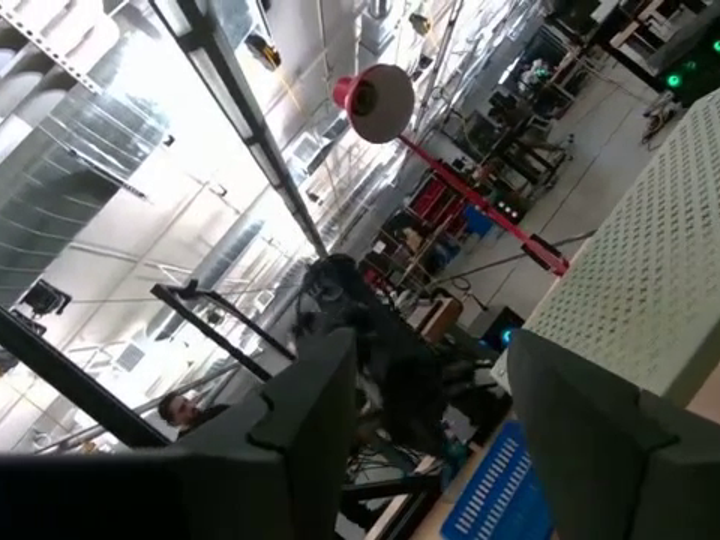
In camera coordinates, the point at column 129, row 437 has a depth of 76cm.
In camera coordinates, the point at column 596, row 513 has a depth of 7cm.
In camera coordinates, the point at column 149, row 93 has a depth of 268cm.
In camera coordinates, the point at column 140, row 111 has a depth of 270cm.
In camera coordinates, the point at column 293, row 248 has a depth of 518cm.
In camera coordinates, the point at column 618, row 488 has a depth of 6cm.
